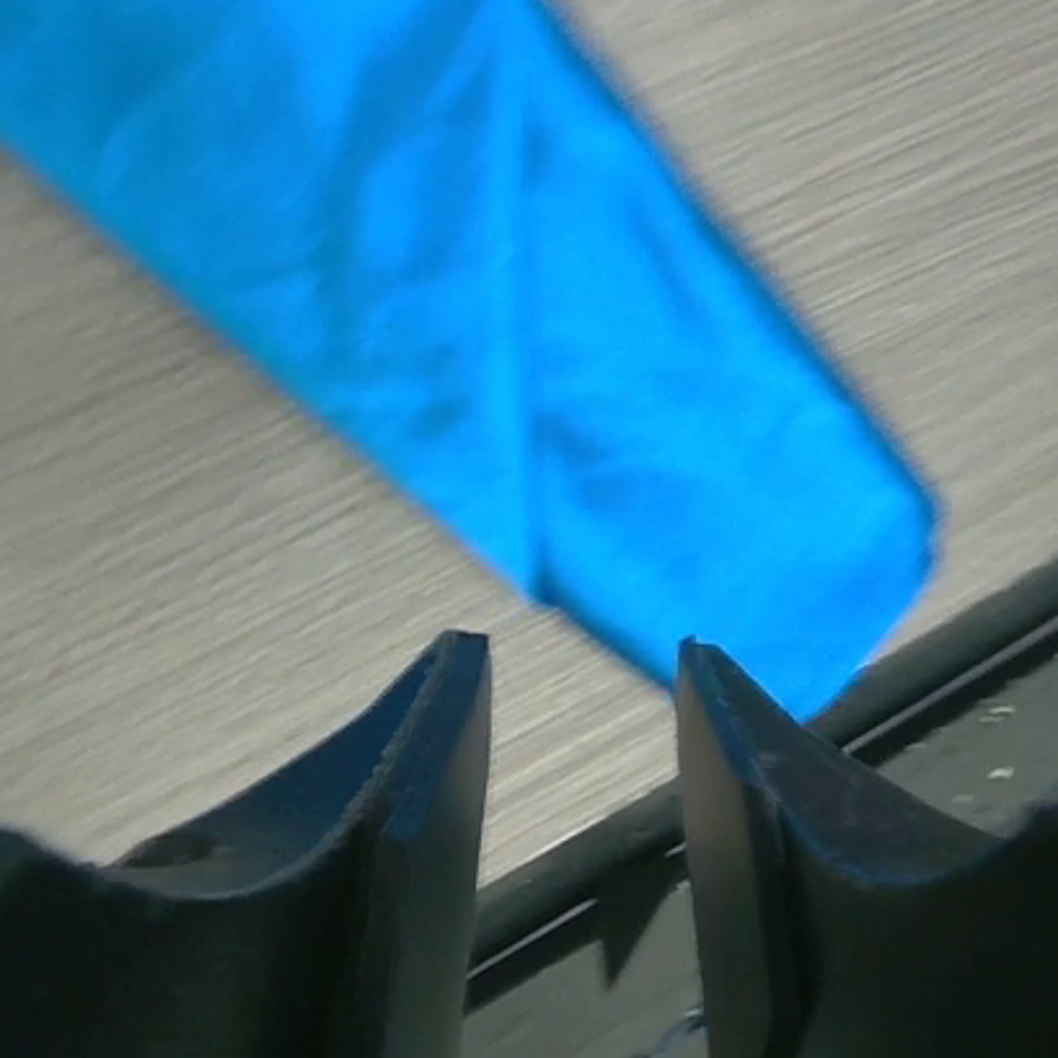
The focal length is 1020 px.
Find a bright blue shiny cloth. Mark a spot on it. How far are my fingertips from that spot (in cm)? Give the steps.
Where the fingertips would meet: pixel (580, 660), depth: about 14.9 cm
Bright blue shiny cloth: pixel (332, 117), depth: about 17.5 cm
Ahead = object depth - fingertip depth = 17.5 - 14.9 = 2.6 cm
Right of the fingertips: about -4.4 cm
Down from the fingertips: about -9.1 cm
Distance = sqrt(ahead^2 + right^2 + down^2) = sqrt(2.6^2 + (-4.4)^2 + (-9.1)^2) = 10.4 cm
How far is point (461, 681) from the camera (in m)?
0.124
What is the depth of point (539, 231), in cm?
20.2
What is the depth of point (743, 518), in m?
0.244
